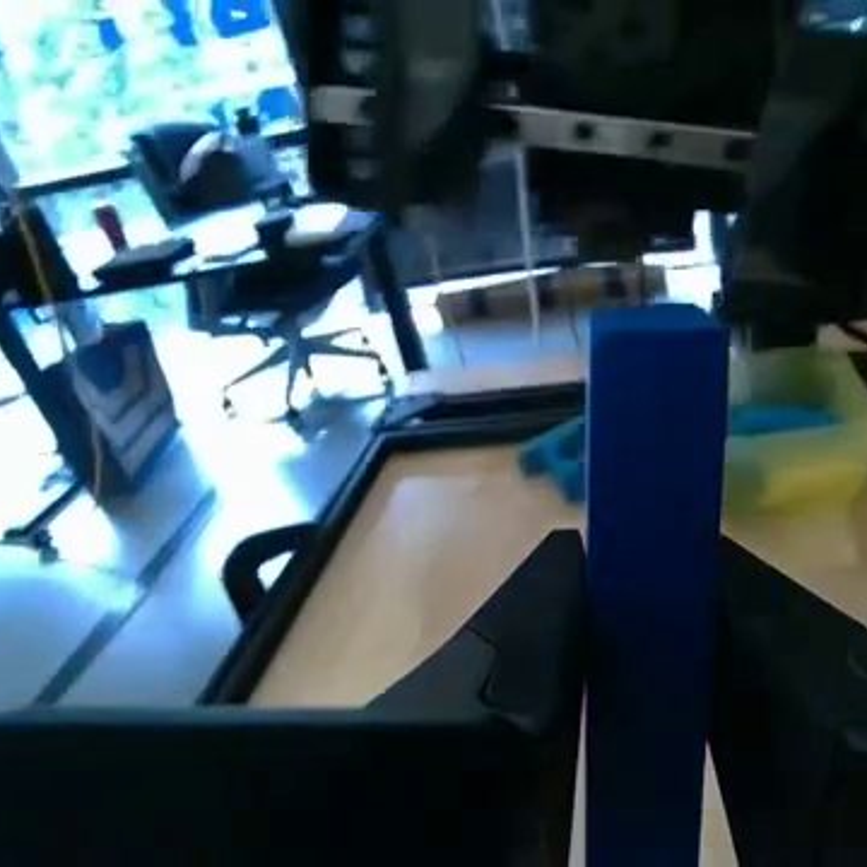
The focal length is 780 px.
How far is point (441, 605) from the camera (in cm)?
53.0
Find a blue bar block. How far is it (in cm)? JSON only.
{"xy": [661, 345], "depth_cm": 7.8}
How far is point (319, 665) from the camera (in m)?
0.501
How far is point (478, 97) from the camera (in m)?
0.197
